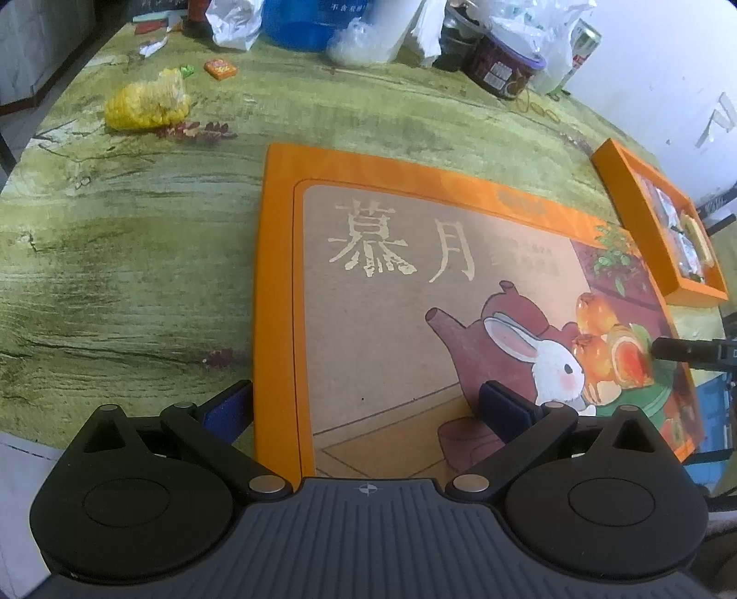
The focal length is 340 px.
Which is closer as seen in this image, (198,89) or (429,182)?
(429,182)

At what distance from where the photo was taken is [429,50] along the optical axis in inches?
12.82

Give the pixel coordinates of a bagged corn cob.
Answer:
[148, 104]

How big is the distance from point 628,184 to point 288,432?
491 millimetres

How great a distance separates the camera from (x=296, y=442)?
11.6 centimetres

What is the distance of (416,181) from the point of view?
0.617 feet

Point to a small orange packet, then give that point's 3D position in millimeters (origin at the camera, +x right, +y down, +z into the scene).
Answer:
(220, 69), at (-143, -226, 255)

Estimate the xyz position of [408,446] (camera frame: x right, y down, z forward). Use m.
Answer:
(0.015, 0.055, 0.127)

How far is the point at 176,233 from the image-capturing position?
0.198 meters

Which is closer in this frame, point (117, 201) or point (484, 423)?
point (484, 423)

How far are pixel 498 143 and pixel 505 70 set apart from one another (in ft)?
0.421

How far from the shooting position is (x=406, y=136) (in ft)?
0.963

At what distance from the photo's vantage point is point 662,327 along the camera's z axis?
20.8 cm

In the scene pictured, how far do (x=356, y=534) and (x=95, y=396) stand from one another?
0.607ft

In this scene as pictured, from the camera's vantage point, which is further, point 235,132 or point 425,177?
point 235,132

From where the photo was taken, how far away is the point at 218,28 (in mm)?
250

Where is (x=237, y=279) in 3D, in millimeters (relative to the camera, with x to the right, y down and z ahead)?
(-80, -15, 201)

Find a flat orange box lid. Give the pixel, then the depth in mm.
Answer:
(415,277), 161 mm

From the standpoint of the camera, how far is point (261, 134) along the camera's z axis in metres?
0.246

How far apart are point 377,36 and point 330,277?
318mm
